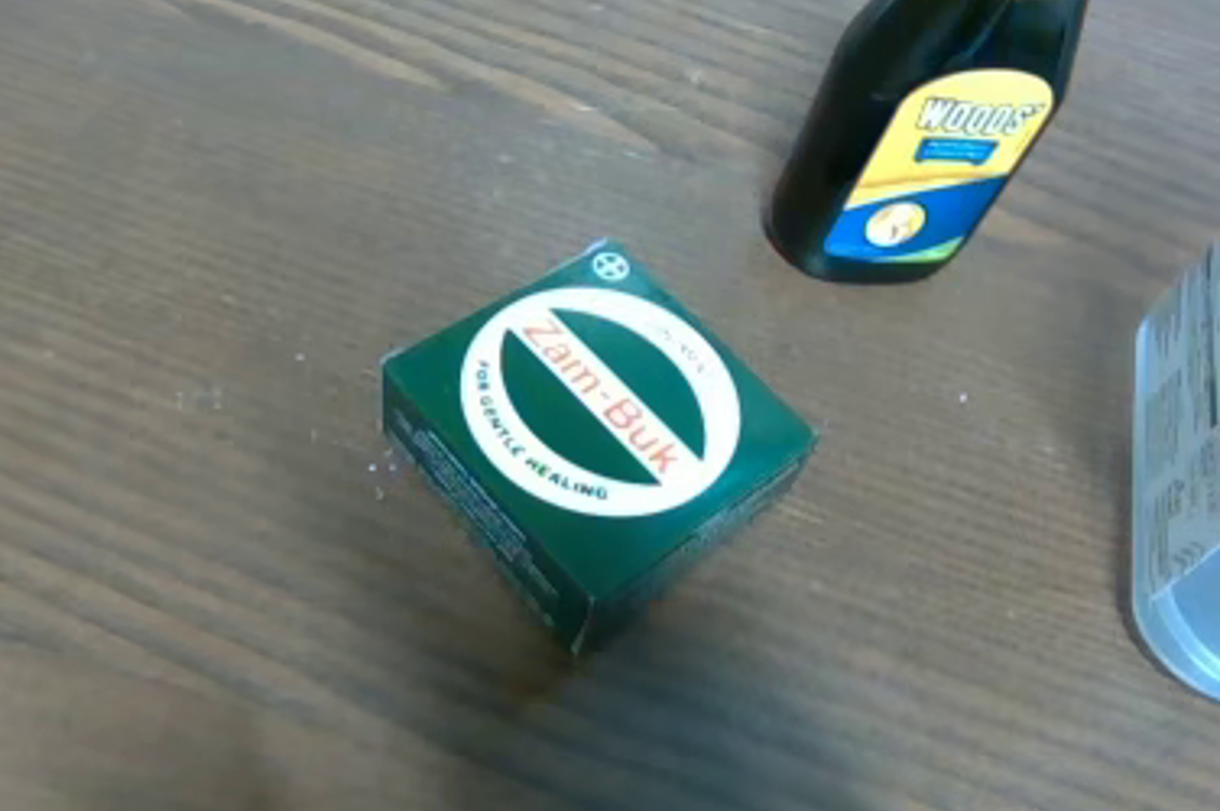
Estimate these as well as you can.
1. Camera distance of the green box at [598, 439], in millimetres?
About 205 millimetres
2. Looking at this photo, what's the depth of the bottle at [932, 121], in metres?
About 0.228 metres
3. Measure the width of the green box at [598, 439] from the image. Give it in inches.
About 2.6 inches
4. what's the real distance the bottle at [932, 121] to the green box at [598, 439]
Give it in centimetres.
About 10.6 centimetres
